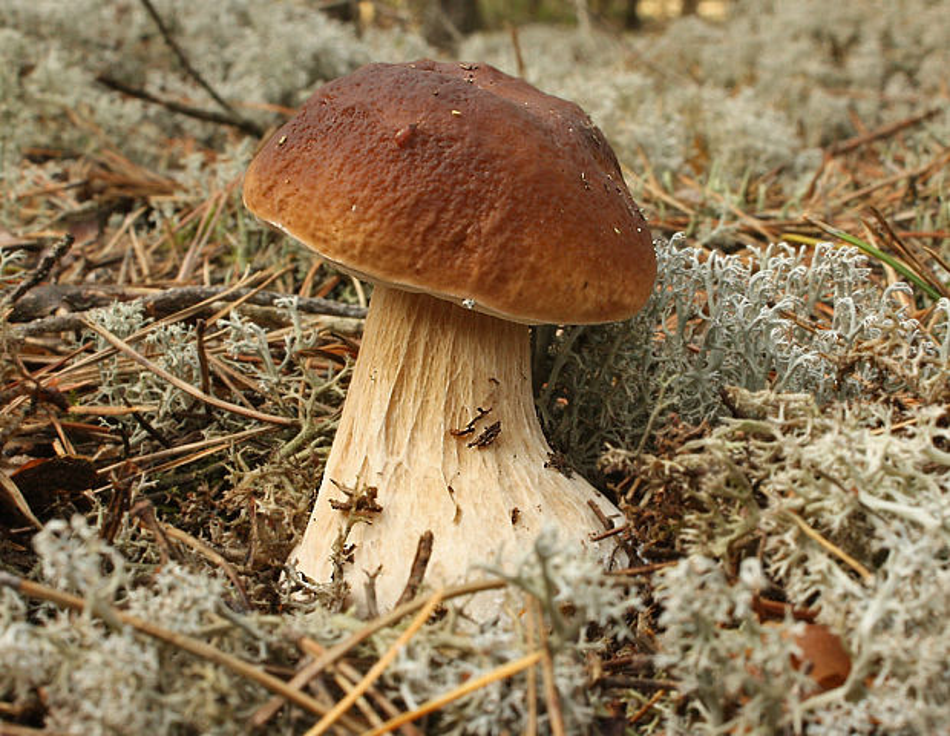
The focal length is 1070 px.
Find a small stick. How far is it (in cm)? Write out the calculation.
Pixel: (360, 638)
Edges: (250, 721), (501, 580)
Size in pixels = sqrt((501 - 250)^2 + (721 - 580)^2) = 288 px
Actual size: about 6.2 cm
Depth = focal length * actual size / size in pixels = 1070 * 6.2 / 288 = 23.0 cm
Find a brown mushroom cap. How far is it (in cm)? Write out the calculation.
Pixel: (458, 192)
Edges: (271, 137), (651, 250)
Size in pixels = sqrt((651 - 271)^2 + (250 - 137)^2) = 396 px
Actual size: about 9.6 cm
Depth = focal length * actual size / size in pixels = 1070 * 9.6 / 396 = 25.9 cm
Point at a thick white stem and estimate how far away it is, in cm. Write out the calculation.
Pixel: (438, 462)
Edges: (438, 584), (445, 302)
Size in pixels = sqrt((445 - 438)^2 + (584 - 302)^2) = 282 px
Actual size: about 7.6 cm
Depth = focal length * actual size / size in pixels = 1070 * 7.6 / 282 = 28.8 cm
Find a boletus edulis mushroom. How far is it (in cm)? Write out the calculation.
Pixel: (451, 308)
Edges: (442, 584), (455, 65)
Size in pixels = sqrt((455 - 442)^2 + (584 - 65)^2) = 519 px
Actual size: about 13.2 cm
Depth = focal length * actual size / size in pixels = 1070 * 13.2 / 519 = 27.2 cm
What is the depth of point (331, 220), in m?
0.254
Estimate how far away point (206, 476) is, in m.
0.328
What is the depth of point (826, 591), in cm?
23.5
